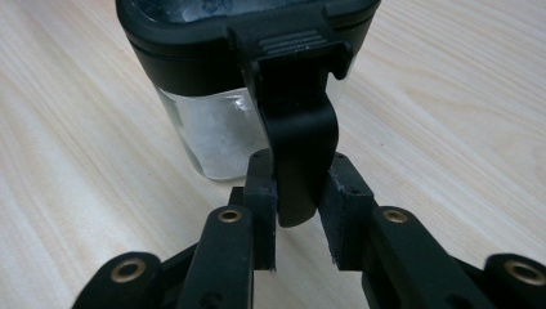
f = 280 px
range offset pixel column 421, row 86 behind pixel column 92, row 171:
3.5 centimeters.
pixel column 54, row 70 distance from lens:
17.3 centimeters.
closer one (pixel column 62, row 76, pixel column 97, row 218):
Pixel column 97, row 218.
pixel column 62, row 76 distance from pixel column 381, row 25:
21.7 centimeters.
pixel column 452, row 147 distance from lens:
15.7 centimeters.
